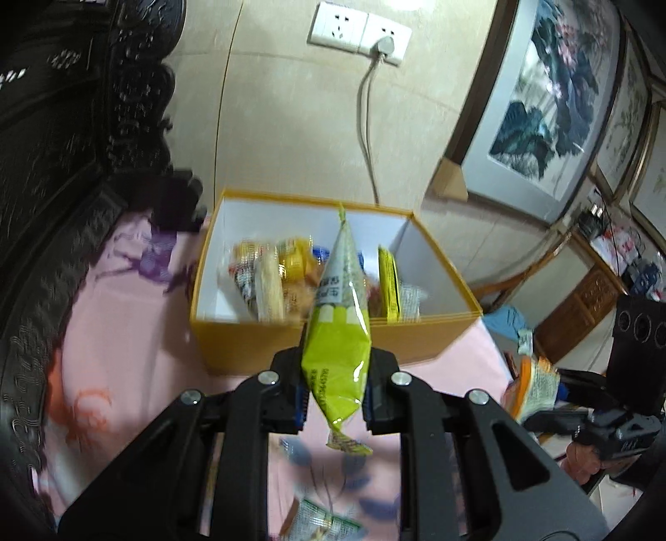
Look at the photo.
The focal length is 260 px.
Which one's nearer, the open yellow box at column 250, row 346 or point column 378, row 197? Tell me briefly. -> The open yellow box at column 250, row 346 is closer to the camera.
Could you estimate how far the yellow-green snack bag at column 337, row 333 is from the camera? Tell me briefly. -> That's 3.4 inches.
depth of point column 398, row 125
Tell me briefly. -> 17.8 inches, roughly.
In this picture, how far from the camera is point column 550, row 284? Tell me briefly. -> Estimated at 32.7 inches.
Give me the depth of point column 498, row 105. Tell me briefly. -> 15.5 inches, roughly.
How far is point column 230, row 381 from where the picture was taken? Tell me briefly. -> 10.3 inches, roughly.
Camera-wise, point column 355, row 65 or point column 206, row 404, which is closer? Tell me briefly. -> Pretty sure it's point column 206, row 404.
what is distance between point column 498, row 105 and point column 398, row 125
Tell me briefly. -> About 9.8 inches, straight-line.
